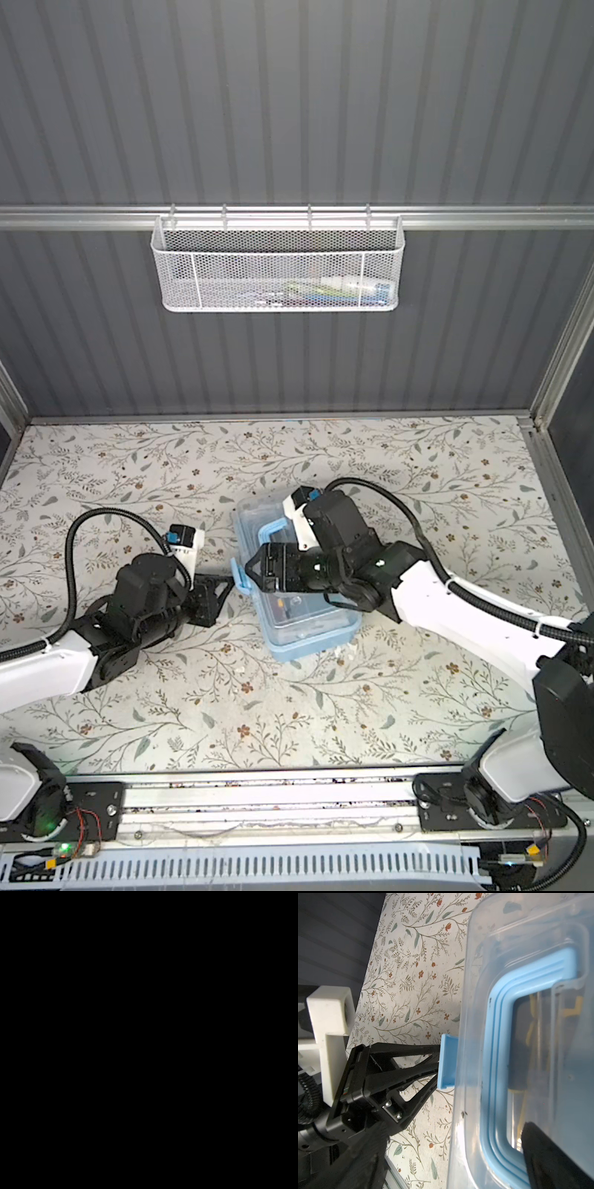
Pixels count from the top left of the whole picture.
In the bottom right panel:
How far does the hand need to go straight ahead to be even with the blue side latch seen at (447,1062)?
Roughly 0.071 m ahead of the tips.
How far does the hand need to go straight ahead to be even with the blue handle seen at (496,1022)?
Roughly 0.037 m ahead of the tips.
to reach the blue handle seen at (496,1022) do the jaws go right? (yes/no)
Yes
